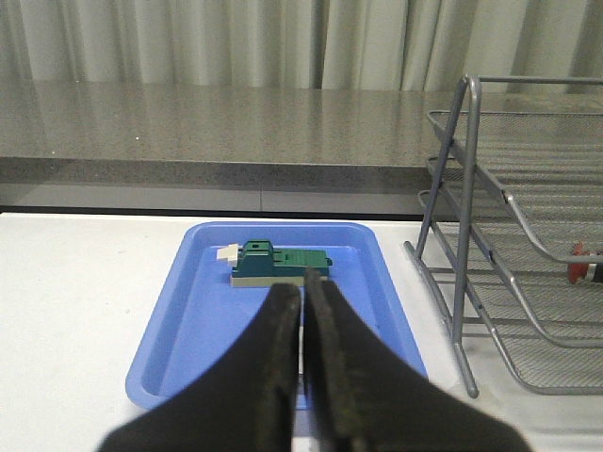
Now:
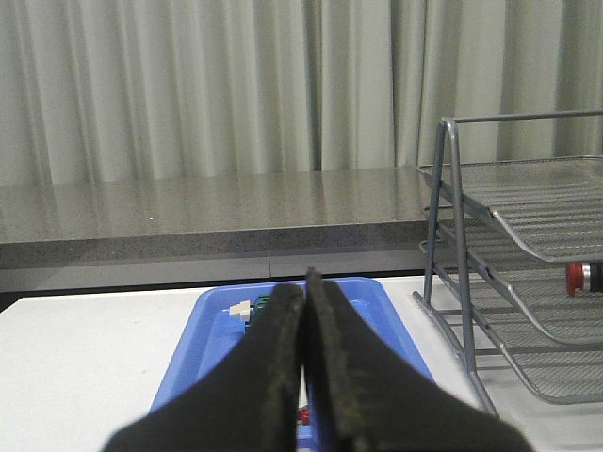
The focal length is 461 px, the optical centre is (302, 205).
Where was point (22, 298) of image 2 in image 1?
[1, 214]
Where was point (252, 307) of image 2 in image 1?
[240, 251]
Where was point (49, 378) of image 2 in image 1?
[31, 310]
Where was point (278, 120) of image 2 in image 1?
[279, 27]
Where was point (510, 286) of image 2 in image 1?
[512, 278]
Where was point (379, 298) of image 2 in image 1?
[370, 249]
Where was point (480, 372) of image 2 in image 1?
[464, 340]
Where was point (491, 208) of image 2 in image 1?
[505, 190]
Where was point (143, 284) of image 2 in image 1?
[129, 209]
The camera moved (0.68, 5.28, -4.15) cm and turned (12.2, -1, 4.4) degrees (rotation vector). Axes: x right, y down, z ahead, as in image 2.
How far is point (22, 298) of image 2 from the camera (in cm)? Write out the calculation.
In image 1: (1, 214)
Lens distortion: small
Corrected for the turn = (1, 214) rotated by (-12.2, 1, -4.4) degrees = (8, 337)
Parallax in y = 337 − 298 = 39 px
Pixels from centre = 337 − 205 = 132 px
Depth = (focal length × move down − pixels from centre × move ahead) / parallax = (461 × 5.28 − 132 × (-4.15)) / 39 = (2434.08 − (-547.8)) / 39 = 2981.88 / 39 = 76.5 cm
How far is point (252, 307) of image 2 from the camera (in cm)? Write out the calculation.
In image 1: (240, 251)
Lens distortion: small
Corrected for the turn = (240, 251) rotated by (-12.2, 1, -4.4) degrees = (253, 358)
Parallax in y = 358 − 307 = 51 px
Pixels from centre = 358 − 205 = 153 px
Depth = (focal length × move down − pixels from centre × move ahead) / parallax = (461 × 5.28 − 153 × (-4.15)) / 51 = (2434.08 − (-634.95)) / 51 = 3069.03 / 51 = 60.2 cm
